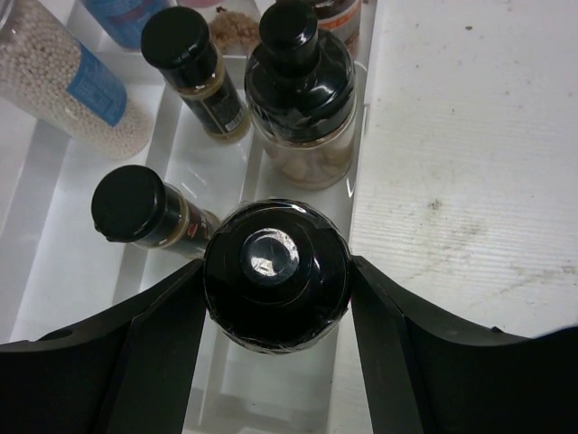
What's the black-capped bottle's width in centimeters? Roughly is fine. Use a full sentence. The true width of the black-capped bottle is 5 cm.
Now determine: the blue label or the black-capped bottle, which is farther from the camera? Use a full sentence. Seen from the camera, of the blue label and the black-capped bottle the further one is the blue label.
